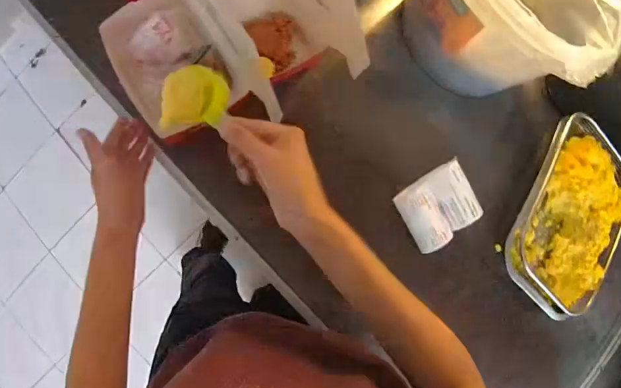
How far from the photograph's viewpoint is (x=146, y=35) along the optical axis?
0.444 m

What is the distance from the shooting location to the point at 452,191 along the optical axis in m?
0.498

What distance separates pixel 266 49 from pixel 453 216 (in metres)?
0.312

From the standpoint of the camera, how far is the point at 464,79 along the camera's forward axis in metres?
0.508

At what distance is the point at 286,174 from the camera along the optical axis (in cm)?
34.1

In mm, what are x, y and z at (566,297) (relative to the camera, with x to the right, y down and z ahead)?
(415, 153, 540)

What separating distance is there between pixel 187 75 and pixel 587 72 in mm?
410

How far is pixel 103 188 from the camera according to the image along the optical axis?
0.344m

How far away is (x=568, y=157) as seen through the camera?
55.9cm

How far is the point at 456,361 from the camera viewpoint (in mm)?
328

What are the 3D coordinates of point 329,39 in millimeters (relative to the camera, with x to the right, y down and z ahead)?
(27, -188, 471)

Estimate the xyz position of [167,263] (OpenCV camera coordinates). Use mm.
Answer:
(-422, 207, 1145)

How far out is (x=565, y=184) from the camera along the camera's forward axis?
1.788ft

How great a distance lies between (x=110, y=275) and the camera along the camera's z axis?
33.3cm
